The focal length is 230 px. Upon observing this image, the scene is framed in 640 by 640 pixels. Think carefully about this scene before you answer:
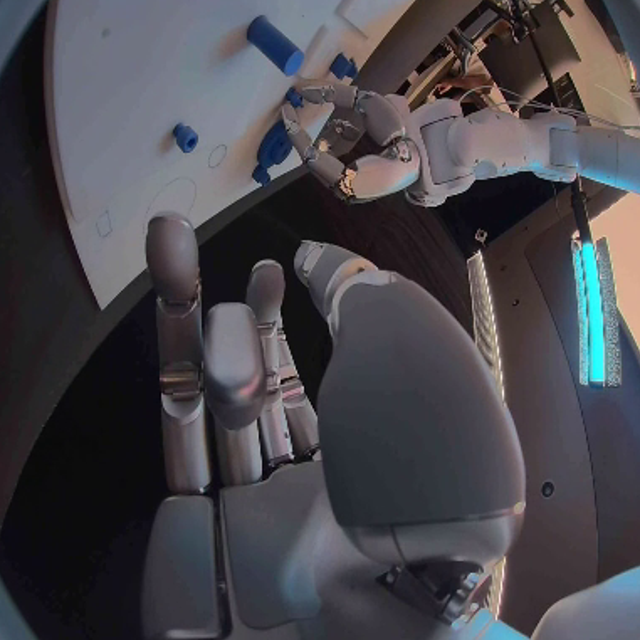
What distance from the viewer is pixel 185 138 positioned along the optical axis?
0.112 meters

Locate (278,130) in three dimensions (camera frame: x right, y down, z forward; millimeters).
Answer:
(-52, -181, 234)

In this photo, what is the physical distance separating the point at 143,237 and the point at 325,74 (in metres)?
0.242

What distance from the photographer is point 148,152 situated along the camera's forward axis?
113 millimetres

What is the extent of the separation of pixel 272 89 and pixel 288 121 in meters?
0.038

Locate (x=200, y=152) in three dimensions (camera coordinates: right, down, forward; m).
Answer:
(-0.104, -0.116, 0.162)

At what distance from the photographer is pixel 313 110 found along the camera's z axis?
10.81 inches

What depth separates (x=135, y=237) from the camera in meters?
0.157

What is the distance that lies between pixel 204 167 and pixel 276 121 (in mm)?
101

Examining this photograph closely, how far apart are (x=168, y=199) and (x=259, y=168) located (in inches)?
5.46

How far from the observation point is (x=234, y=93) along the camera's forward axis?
0.459 ft

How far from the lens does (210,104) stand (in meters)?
0.131

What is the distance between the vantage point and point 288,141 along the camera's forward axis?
0.260 metres

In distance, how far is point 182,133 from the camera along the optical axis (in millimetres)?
111

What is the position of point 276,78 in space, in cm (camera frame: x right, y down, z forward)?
(-4.3, -17.9, 16.3)

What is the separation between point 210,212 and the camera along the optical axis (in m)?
0.259
